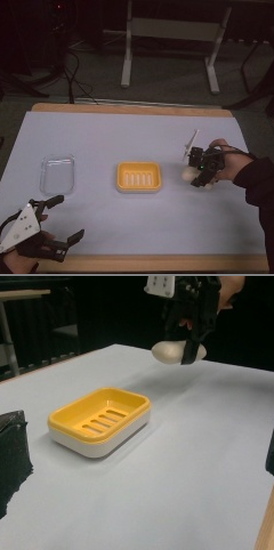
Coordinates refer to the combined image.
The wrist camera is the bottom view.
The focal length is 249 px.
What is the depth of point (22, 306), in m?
2.003
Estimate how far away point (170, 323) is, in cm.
40.4
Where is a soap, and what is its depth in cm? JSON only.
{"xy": [175, 351], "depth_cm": 38.1}
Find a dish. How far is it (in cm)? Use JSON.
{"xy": [99, 419], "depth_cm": 36.1}
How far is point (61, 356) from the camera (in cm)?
240.2
